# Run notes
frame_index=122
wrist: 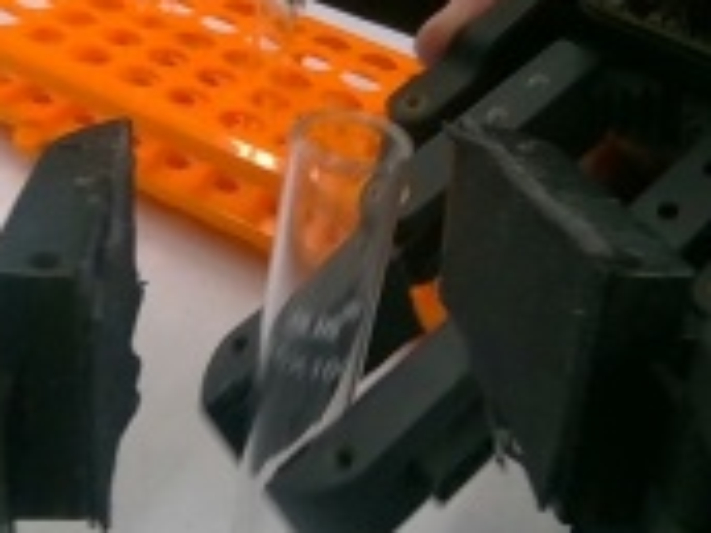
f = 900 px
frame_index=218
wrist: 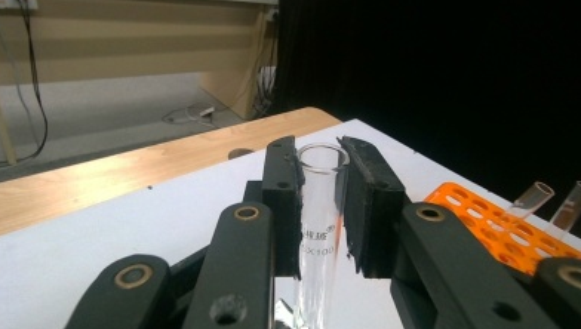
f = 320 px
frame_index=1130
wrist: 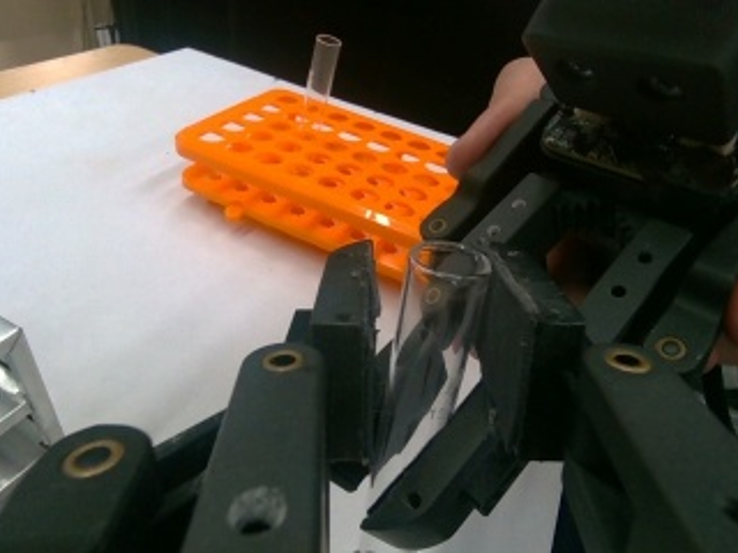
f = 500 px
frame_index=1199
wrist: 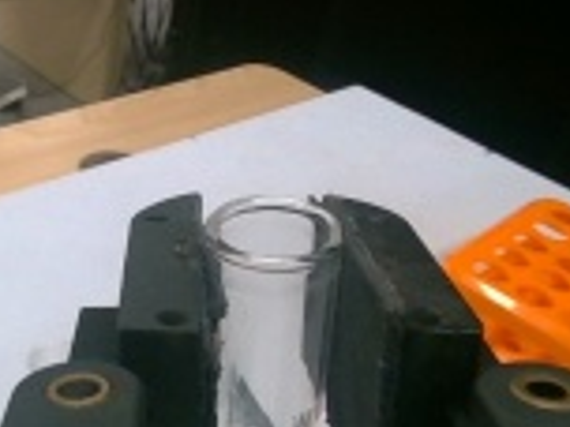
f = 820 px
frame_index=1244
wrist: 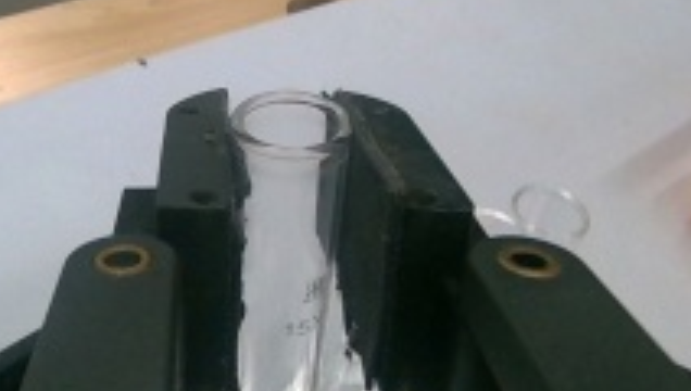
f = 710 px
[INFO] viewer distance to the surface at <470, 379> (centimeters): 8.0
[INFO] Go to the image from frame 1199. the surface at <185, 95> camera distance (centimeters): 66.3
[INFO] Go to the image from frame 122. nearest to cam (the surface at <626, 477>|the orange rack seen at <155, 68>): surface at <626, 477>
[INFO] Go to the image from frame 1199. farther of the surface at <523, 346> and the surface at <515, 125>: surface at <515, 125>
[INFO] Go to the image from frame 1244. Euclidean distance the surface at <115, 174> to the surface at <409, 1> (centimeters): 23.8
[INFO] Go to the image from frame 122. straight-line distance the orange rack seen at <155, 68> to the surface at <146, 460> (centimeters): 15.5
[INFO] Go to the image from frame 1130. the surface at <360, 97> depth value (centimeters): 118.8
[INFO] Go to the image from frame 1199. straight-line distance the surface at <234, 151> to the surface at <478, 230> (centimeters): 16.5
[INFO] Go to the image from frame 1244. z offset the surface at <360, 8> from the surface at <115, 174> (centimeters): 14.4
